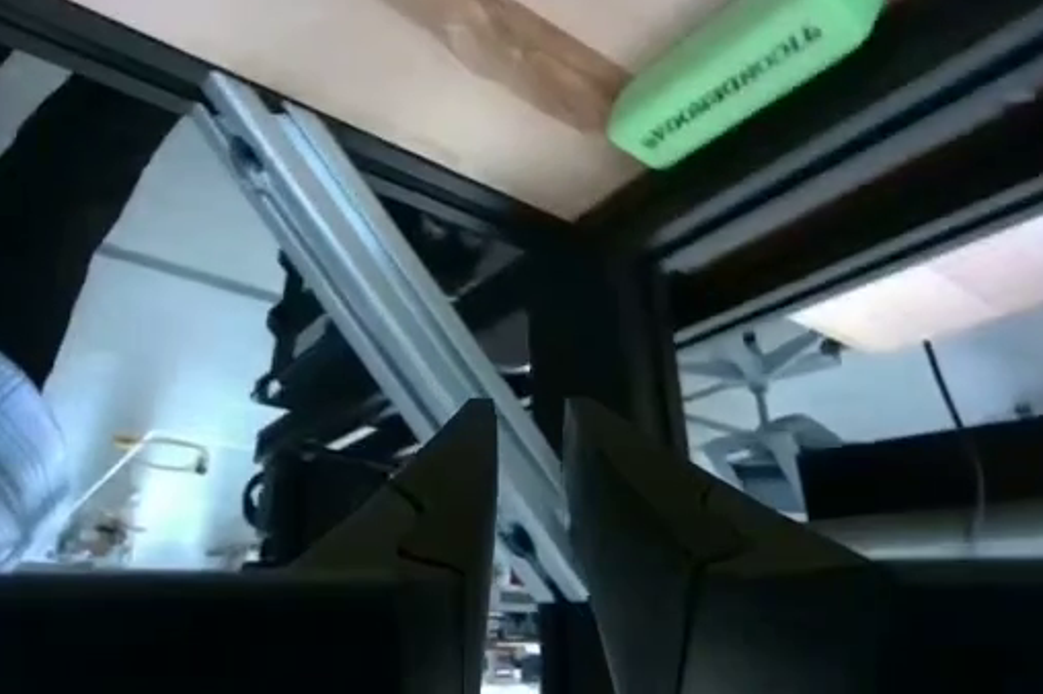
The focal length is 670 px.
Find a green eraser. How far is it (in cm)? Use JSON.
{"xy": [801, 17], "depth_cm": 12.6}
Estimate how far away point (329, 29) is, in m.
0.141
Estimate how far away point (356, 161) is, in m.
0.182
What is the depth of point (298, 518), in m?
0.356
